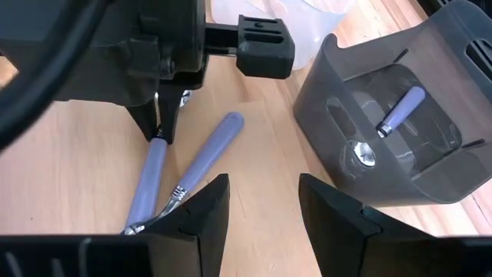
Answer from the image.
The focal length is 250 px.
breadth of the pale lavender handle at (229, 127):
1.7 cm
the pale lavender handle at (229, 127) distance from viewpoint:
22.3 cm
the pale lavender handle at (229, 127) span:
8.4 cm
